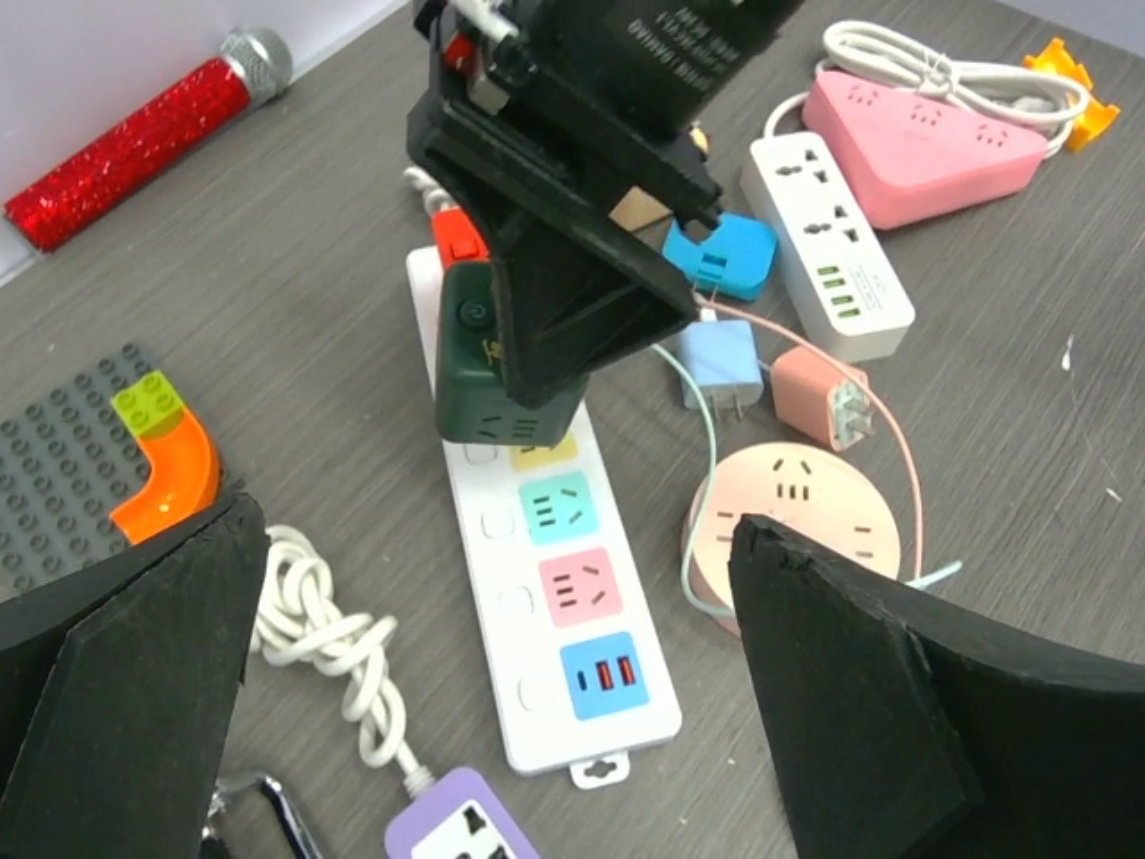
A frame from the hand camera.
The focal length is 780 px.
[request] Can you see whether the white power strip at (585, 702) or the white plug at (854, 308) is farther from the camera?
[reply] white plug
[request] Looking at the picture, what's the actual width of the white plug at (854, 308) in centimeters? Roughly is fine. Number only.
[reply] 6
